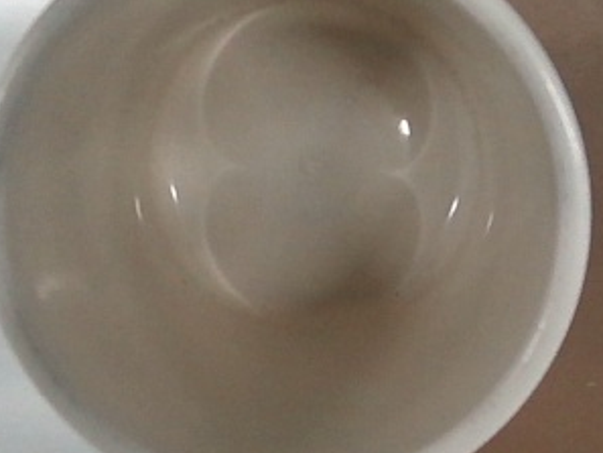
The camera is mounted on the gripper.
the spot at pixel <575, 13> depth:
282 millimeters.
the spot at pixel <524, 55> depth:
129 millimeters.
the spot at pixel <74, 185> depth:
156 millimeters.
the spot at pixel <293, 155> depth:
190 millimeters.
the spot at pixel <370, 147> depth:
188 millimeters.
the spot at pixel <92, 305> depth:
156 millimeters.
